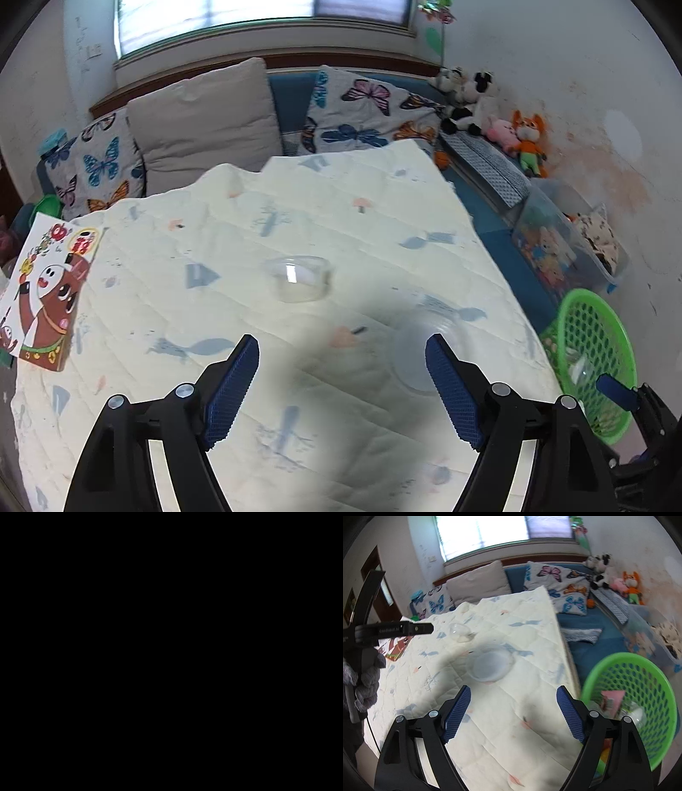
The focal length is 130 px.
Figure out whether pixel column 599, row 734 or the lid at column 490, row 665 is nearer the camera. Pixel column 599, row 734
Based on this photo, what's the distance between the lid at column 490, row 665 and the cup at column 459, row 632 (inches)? Roughly 5.5 inches
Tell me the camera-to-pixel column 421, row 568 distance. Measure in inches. Roughly 42.0 inches
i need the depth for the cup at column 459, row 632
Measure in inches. Roughly 13.0 inches
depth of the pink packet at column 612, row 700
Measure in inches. Roughly 10.2 inches
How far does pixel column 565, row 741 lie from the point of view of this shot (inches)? Roughly 5.7 inches
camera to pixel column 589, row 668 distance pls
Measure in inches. Roughly 21.6 inches
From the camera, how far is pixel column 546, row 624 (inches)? Roughly 13.4 inches
